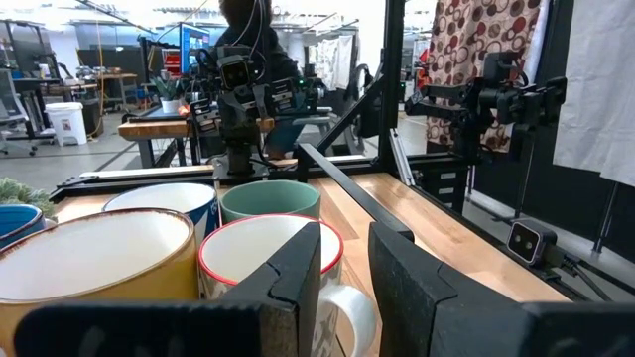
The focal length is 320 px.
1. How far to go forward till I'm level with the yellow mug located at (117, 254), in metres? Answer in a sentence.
Looking down the gripper's axis, the fingertips are behind the yellow mug located at (117, 254) by 0.077 m.
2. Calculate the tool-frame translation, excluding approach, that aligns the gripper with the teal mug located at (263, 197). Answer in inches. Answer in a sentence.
The in-plane displacement from the gripper axis to the teal mug located at (263, 197) amounts to 2.6 in left and 2.7 in down.
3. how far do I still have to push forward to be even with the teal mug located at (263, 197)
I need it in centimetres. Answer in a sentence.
Along the tool axis, the teal mug located at (263, 197) sits beyond the tool tip by 19.9 cm.
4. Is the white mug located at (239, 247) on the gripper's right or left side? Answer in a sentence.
To grasp the white mug located at (239, 247), the jaws have to slide left.
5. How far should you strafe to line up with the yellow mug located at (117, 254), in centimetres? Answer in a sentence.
With respect to the gripper tips, the lateral displacement of the yellow mug located at (117, 254) is 13.8 cm left.
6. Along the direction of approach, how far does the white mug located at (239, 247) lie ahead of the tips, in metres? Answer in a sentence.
Looking down the gripper's axis, the fingertips are behind the white mug located at (239, 247) by 0.076 m.
